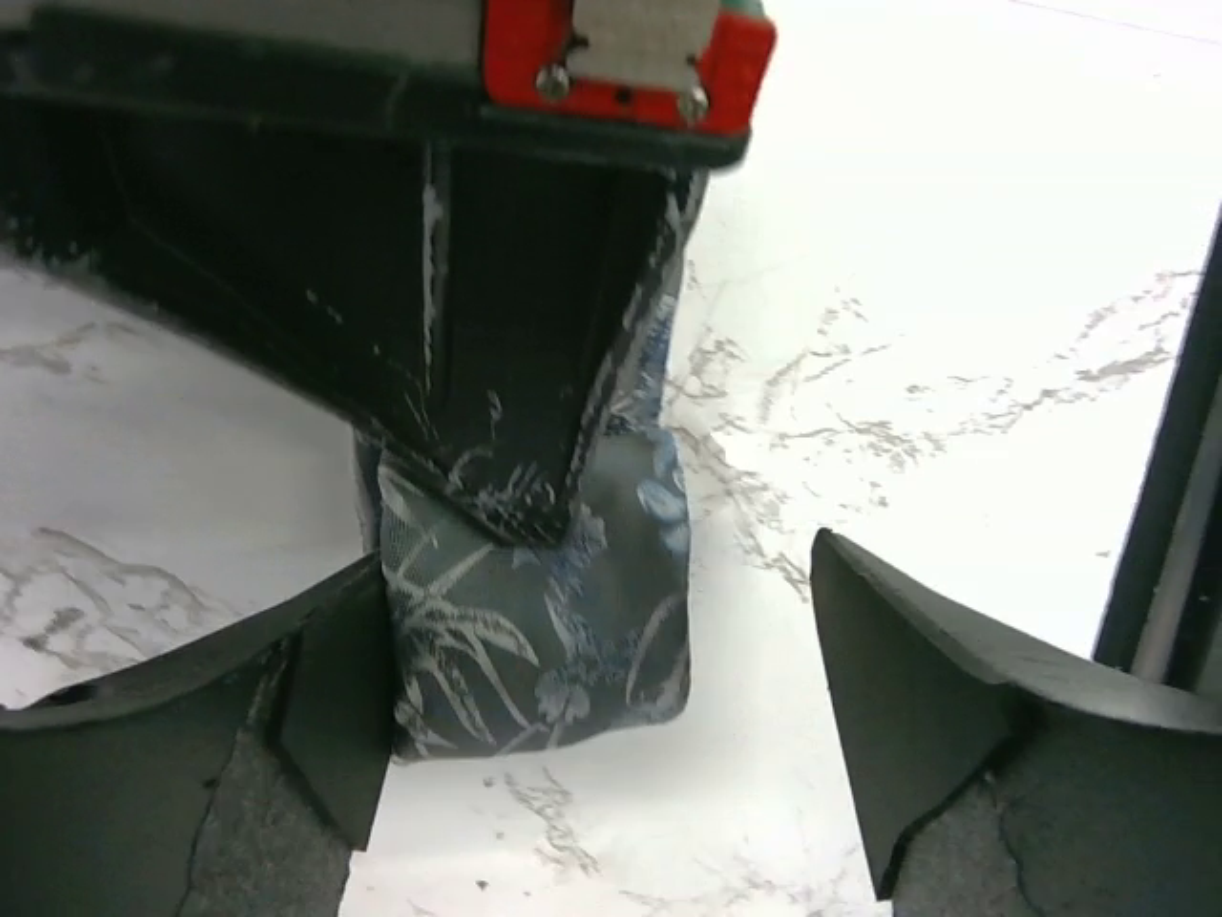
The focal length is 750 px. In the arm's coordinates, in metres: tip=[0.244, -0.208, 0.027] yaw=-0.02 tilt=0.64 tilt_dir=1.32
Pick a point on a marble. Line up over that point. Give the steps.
Marble: pixel (944, 266)
Going straight down, the gripper lands at: (613, 555)
Offset right in the image: about 0.081 m
Offset up in the image: about 0.055 m
Image right, in the arm's axes = (cos(yaw), sin(yaw)) = (cos(-0.02), sin(-0.02)) = (1.000, -0.020)
Image up, in the arm's axes = (-sin(yaw), cos(yaw)) = (0.020, 1.000)
Move = offset right * image right + offset up * image up = 0.081 * (1.000, -0.020) + 0.055 * (0.020, 1.000) = (0.082, 0.053) m
Goal = tip + move = (0.244, -0.208) + (0.082, 0.053) = (0.326, -0.155) m
Distance to move = sqrt(0.082^2 + 0.053^2) = 0.098 m
Lined up already (within 0.02 m)? 0.098 >= 0.02, so no
